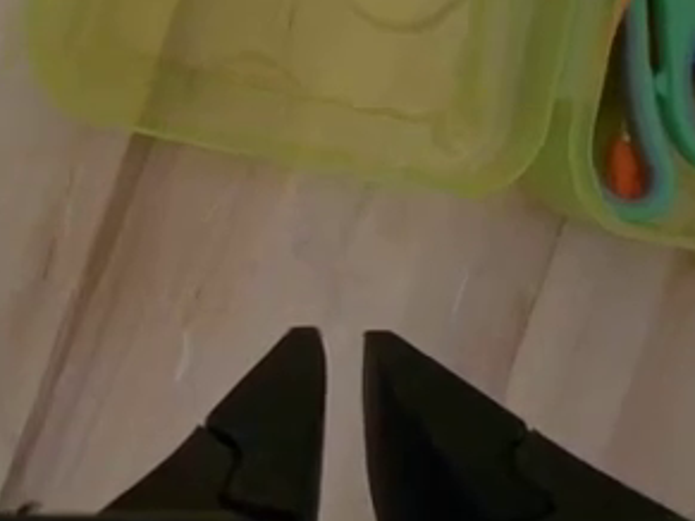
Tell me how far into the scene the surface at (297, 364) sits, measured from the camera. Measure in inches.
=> About 3.6 inches.
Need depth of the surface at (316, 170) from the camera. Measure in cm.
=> It's roughly 22.1 centimeters from the lens.
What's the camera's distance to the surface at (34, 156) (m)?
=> The camera is 0.194 meters from the surface at (34, 156).
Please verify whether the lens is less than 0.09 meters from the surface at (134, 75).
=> no
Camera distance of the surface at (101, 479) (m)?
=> I'd say 0.210 meters.
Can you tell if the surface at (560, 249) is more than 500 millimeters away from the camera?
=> no
